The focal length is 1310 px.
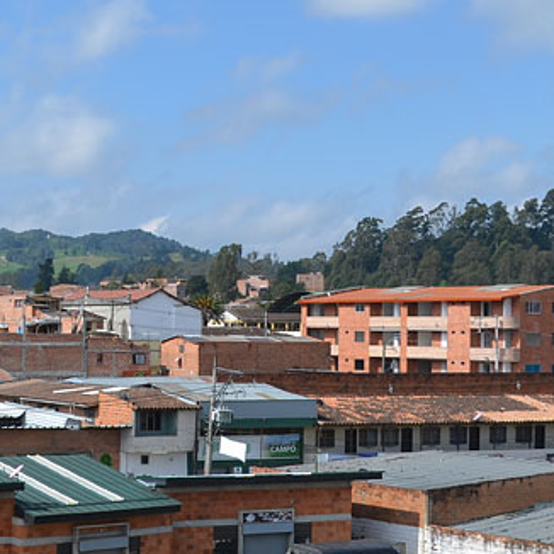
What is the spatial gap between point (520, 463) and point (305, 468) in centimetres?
785

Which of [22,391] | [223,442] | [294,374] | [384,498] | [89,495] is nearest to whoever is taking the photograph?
[89,495]

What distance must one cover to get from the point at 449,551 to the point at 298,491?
191 inches

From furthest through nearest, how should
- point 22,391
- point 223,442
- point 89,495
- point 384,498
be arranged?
point 22,391, point 223,442, point 384,498, point 89,495

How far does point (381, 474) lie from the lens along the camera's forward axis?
42.1m

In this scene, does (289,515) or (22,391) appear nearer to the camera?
(289,515)

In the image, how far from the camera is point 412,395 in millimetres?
71229

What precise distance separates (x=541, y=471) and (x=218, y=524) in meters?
12.8

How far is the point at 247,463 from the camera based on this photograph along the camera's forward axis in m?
53.1

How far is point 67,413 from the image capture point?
52.5 m

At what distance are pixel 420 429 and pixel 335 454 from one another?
469 centimetres

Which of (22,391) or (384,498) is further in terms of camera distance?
(22,391)

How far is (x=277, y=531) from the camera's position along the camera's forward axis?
37.8 meters

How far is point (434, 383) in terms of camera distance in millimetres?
73100

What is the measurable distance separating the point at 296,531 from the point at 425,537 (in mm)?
4038

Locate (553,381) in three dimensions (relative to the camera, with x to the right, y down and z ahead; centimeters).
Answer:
(1618, 614, 7702)

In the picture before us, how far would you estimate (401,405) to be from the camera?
61179 millimetres

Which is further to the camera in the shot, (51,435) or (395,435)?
(395,435)

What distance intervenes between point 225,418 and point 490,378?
2541cm

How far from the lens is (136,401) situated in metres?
49.9

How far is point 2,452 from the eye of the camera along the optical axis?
45.6 m

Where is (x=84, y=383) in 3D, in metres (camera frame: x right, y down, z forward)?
(-8.88, 4.89, 60.21)

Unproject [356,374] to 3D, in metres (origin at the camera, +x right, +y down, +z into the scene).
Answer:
(4.29, 5.31, 71.19)
